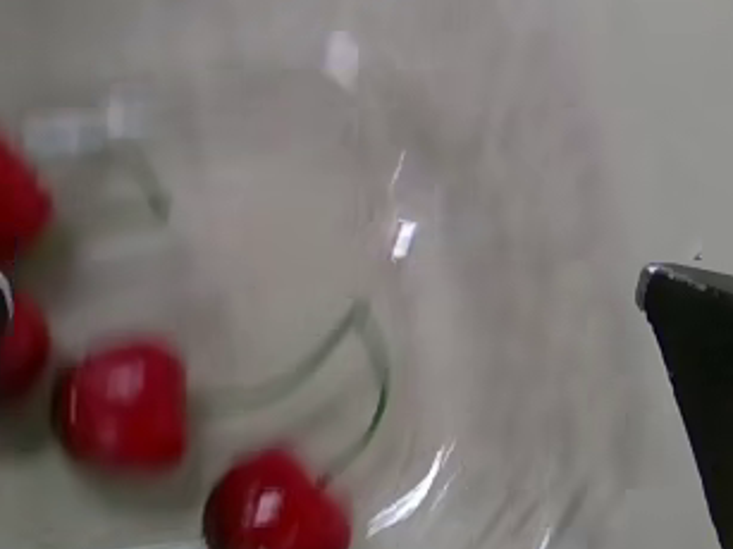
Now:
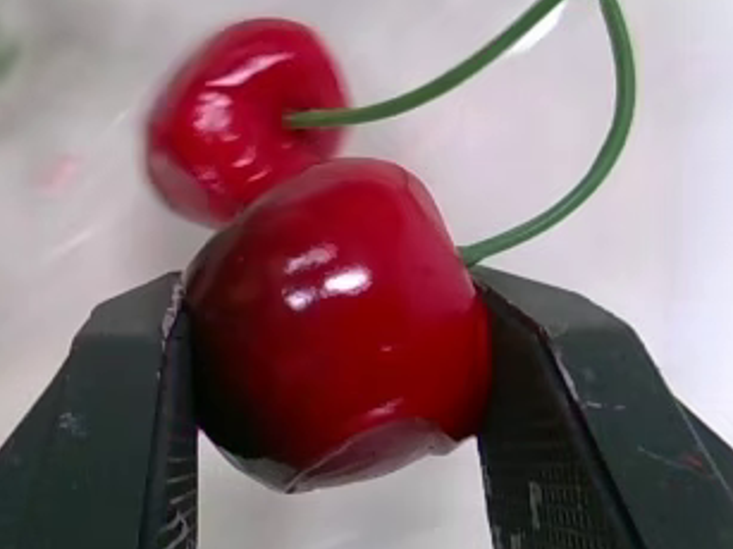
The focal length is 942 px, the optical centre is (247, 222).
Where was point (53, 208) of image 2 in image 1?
[207, 209]
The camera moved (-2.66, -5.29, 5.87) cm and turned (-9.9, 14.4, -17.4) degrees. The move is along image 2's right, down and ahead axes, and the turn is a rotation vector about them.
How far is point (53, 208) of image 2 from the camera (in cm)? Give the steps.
In image 1: (207, 209)
Lens distortion: small
Corrected for the turn = (207, 209) rotated by (9.9, -14.4, 17.4) degrees = (-6, -8)
Parallax in y = -8 - 208 = -216 px
Pixels from centre = -8 - 222 = -230 px
Depth = (focal length * move down - pixels from centre * move ahead) / parallax = (942 * (-5.29) - (-230) * 5.87) / (-216) = (-4983.18 - (-1350.1)) / (-216) = -3633.08 / (-216) = 16.8 cm
